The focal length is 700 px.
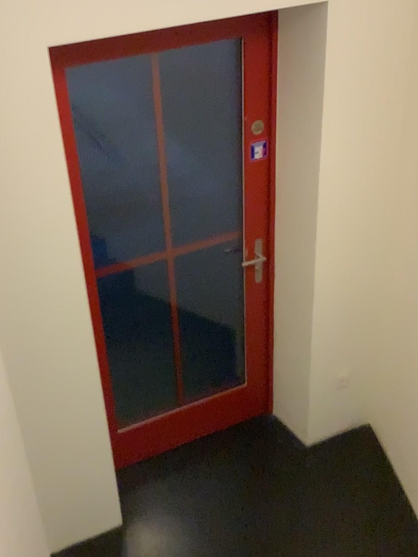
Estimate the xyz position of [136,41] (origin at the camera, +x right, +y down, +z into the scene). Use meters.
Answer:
(-0.25, -0.79, 2.39)

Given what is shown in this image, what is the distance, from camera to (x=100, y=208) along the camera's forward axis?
424 cm

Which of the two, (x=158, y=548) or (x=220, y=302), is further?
(x=220, y=302)

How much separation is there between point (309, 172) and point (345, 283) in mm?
574

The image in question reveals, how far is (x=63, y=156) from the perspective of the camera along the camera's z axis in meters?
2.39

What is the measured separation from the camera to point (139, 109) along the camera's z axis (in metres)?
4.21

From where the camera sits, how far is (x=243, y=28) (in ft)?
9.01

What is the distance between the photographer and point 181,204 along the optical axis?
409cm

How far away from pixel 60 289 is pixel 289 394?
5.15 feet

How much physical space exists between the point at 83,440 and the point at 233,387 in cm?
109

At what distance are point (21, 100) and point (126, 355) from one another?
2.46 metres

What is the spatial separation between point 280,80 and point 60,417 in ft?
5.30

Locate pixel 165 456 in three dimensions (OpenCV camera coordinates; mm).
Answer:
(-222, 911, 3548)

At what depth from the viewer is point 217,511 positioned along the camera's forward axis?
10.6ft

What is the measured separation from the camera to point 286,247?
3258 millimetres

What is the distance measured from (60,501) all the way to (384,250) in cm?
181

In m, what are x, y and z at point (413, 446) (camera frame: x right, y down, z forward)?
(0.89, 0.73, 3.07)

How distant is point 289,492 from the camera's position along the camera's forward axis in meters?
3.33

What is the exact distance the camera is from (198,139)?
4.01 meters
